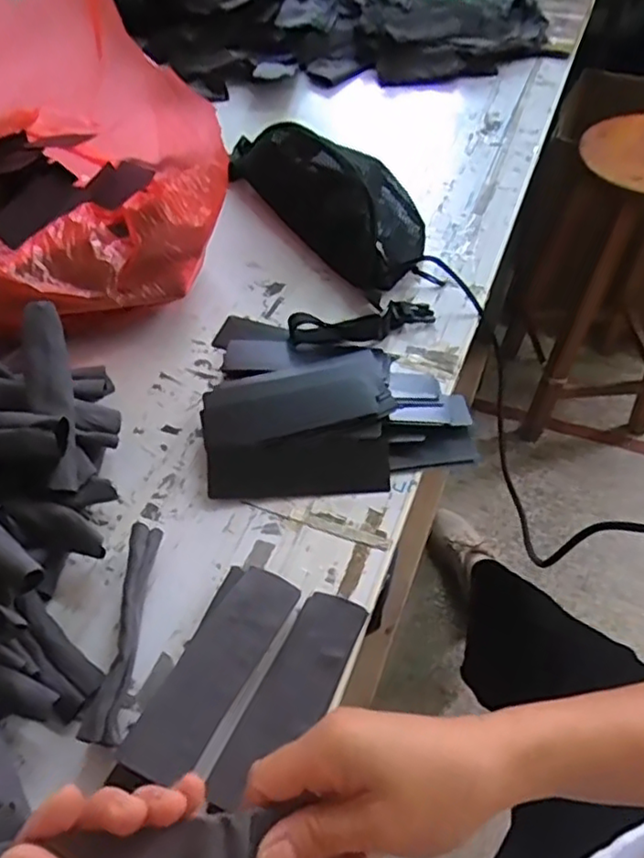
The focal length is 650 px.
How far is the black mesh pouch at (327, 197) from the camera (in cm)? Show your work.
Edges: (242, 136), (402, 278)
Physical span ≈ 24.7 cm
Span in the image = sqrt((402 - 242)^2 + (278 - 136)^2) = 214 px
Depth = focal length * physical span / span in the image = 650 * 24.7 / 214 = 75.0 cm
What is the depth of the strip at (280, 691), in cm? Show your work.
Edges: (346, 599), (229, 809)
Physical span ≈ 15.9 cm
Span in the image = sqrt((346 - 229)^2 + (809 - 599)^2) = 240 px
Depth = focal length * physical span / span in the image = 650 * 15.9 / 240 = 43.1 cm
